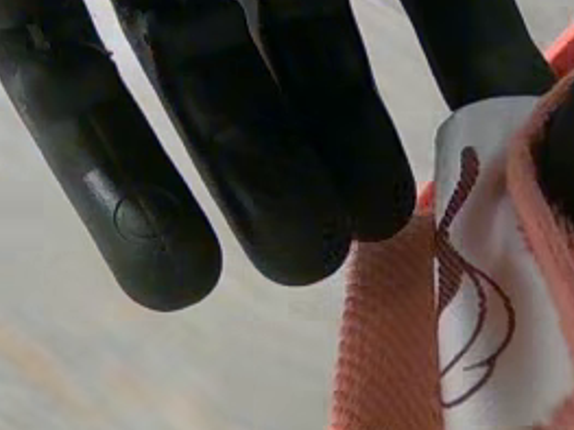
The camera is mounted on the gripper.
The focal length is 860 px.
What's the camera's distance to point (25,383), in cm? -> 57.9 cm
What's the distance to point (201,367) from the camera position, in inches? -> 21.9 in
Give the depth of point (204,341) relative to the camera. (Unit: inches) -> 22.0 in
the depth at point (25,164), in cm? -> 62.1 cm
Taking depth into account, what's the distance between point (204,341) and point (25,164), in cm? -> 18.1 cm
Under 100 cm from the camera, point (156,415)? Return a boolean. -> true
